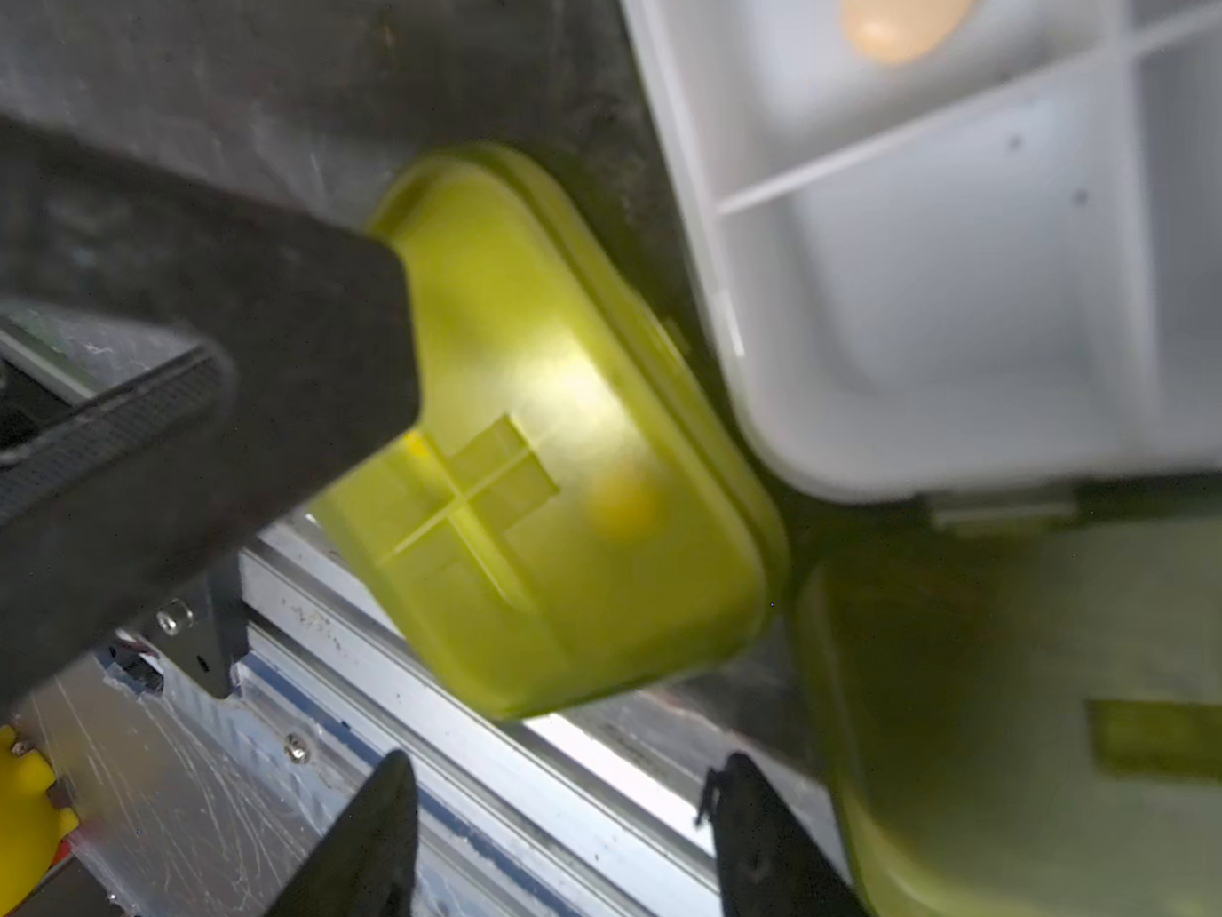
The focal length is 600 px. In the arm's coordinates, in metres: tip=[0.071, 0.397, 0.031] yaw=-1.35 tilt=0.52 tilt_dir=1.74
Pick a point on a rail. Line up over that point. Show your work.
Rail: pixel (344, 631)
Going straight down, the gripper lands at: (637, 678)
Error right in the image ≈ -0.084 m
Error up in the image ≈ -0.025 m, after correcting for the viewing angle (in raw pixels, the point is above the landing spot)
Image right, in the arm's axes = (cos(yaw), sin(yaw)) = (cos(-1.35), sin(-1.35)) = (0.219, -0.976)
Image up, in the arm's axes = (-sin(yaw), cos(yaw)) = (0.976, 0.219)
Move = error right × image right + error up × image up = -0.084 × (0.219, -0.976) + (-0.025) × (0.976, 0.219) = (-0.043, 0.077) m
Target = tip + move = (0.071, 0.397) + (-0.043, 0.077) = (0.028, 0.474) m
Length of the move = √((-0.043)² + 0.077²) = 0.088 m
Already lined up (within 0.02 m)? 0.088 ≥ 0.02, so no
